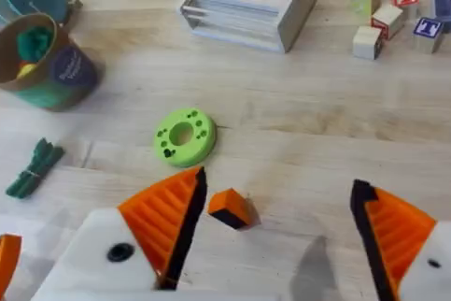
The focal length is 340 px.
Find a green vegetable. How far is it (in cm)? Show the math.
Pixel: (35, 168)
Opposite edges: (18, 198), (53, 144)
Size in the image = √((53 − 18)² + (198 − 144)²) = 64 px
Physical size ≈ 9.5 cm
Depth = focal length × physical size ÷ size in the image = 340 × 9.5 ÷ 64 = 50.5 cm
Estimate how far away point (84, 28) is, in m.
0.666
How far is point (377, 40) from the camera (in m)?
0.447
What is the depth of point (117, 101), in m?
0.566
